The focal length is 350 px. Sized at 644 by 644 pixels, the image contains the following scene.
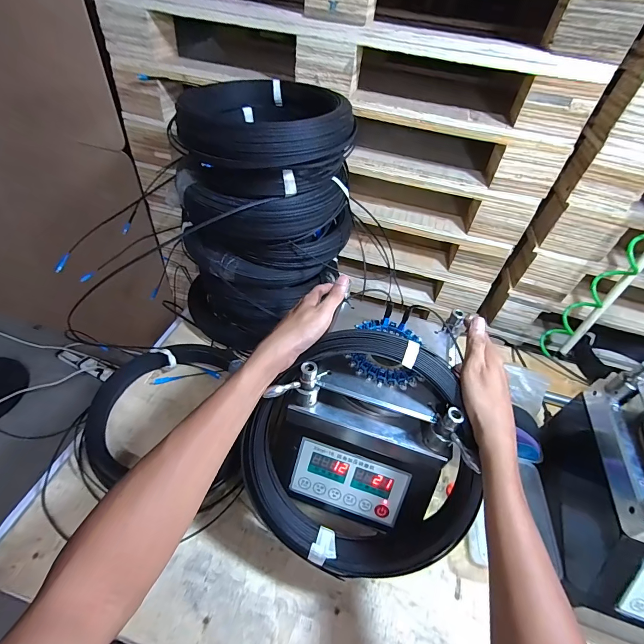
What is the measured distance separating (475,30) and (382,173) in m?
0.613

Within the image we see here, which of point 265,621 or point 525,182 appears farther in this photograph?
point 525,182

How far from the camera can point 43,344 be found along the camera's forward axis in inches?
67.38

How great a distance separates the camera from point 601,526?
55.0cm

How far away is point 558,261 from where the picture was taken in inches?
32.40

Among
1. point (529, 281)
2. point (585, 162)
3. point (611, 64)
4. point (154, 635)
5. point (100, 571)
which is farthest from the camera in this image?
point (529, 281)

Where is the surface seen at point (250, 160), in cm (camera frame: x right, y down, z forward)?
(-10.7, -24.0, 51.3)

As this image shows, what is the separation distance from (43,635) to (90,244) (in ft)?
3.899

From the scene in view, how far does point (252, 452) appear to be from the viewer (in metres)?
0.437

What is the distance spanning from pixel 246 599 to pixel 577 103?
38.98 inches

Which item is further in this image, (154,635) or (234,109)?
(234,109)

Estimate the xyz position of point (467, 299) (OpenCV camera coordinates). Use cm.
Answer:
(41.7, -6.5, 98.8)

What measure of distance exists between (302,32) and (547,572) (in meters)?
0.892

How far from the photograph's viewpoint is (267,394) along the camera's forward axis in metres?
0.415

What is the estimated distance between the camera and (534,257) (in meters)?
0.833

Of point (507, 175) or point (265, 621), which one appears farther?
point (507, 175)

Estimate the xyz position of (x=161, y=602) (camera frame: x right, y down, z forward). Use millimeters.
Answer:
(-220, 386, 474)

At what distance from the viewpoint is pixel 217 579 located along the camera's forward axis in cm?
50.0

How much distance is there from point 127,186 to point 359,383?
1135mm

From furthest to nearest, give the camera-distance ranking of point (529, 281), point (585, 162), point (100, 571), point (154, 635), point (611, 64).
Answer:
point (529, 281) > point (585, 162) > point (611, 64) > point (154, 635) > point (100, 571)

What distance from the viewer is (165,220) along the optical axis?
1.118 meters

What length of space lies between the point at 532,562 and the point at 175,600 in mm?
461

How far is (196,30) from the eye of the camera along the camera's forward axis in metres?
1.038
